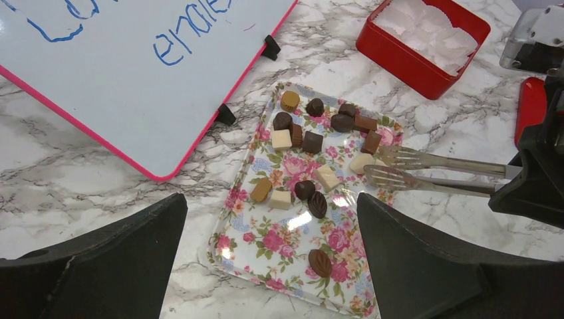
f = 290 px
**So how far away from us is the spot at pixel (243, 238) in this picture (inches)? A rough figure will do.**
Roughly 14in

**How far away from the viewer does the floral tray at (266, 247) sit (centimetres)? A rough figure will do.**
Roughly 36cm

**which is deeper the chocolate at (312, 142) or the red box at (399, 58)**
The red box

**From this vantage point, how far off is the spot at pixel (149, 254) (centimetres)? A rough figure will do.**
Roughly 11cm

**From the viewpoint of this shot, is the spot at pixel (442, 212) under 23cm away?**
No

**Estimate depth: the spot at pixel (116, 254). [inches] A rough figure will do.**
Roughly 3in

